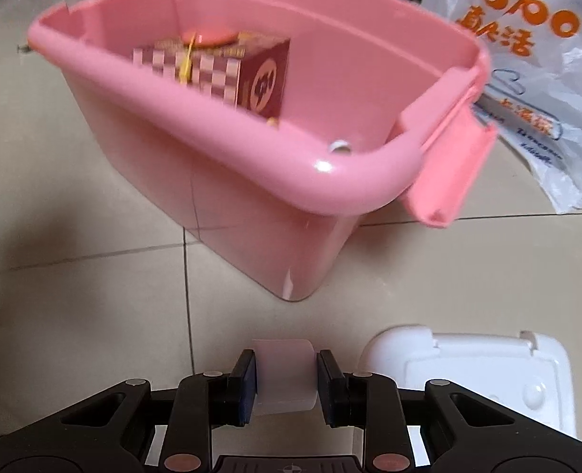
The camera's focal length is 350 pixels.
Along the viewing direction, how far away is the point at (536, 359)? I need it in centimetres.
roughly 21.8 centimetres
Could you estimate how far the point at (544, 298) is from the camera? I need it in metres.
roughly 0.268 metres
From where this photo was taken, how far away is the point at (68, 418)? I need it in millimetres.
roughly 61 millimetres
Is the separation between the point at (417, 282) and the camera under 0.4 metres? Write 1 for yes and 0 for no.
1
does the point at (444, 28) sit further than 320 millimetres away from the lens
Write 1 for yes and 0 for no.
0
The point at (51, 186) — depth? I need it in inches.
roughly 11.2 inches
